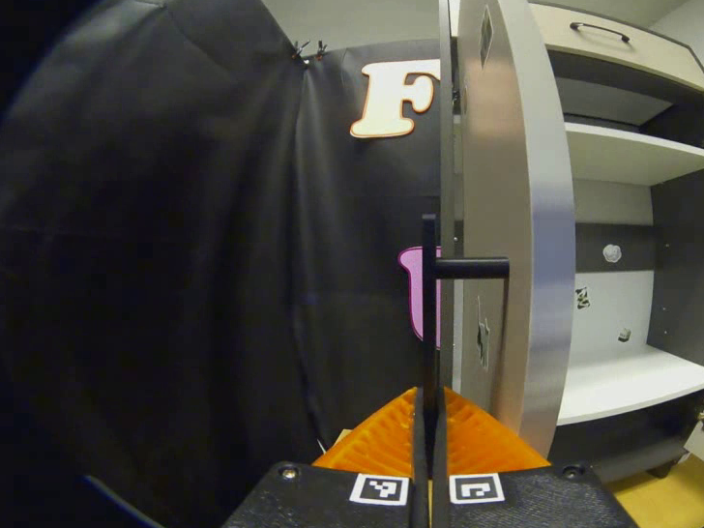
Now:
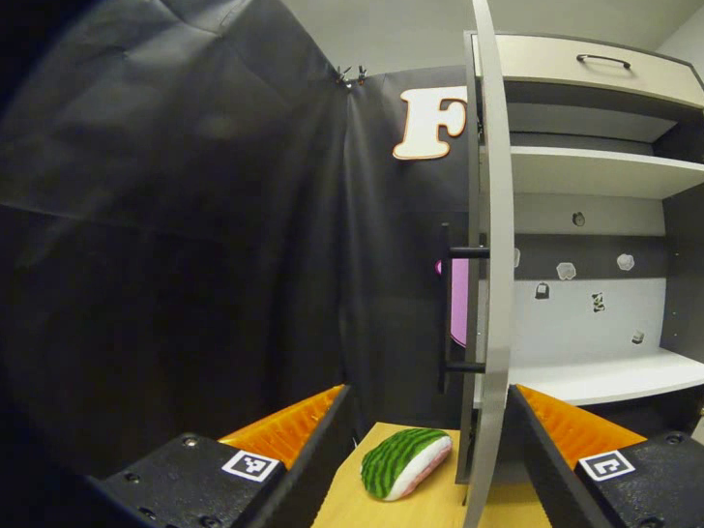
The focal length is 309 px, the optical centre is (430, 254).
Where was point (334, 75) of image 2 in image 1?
[289, 50]
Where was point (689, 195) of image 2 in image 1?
[681, 183]
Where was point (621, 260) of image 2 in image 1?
[607, 251]
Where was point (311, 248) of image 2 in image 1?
[258, 240]
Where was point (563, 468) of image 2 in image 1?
on the gripper
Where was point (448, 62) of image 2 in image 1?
[415, 35]
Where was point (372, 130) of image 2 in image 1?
[329, 107]
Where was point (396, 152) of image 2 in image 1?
[354, 130]
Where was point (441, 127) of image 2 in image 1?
[405, 102]
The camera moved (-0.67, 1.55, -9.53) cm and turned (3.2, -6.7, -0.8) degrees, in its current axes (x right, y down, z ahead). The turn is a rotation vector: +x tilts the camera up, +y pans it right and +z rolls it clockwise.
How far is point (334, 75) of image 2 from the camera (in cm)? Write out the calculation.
In image 1: (289, 50)
Lens distortion: too large to triangulate
Depth by eye ≈ 77.8 cm
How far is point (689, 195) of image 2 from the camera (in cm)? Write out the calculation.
In image 1: (681, 183)
Lens distortion: too large to triangulate
Depth by eye ≈ 50.4 cm
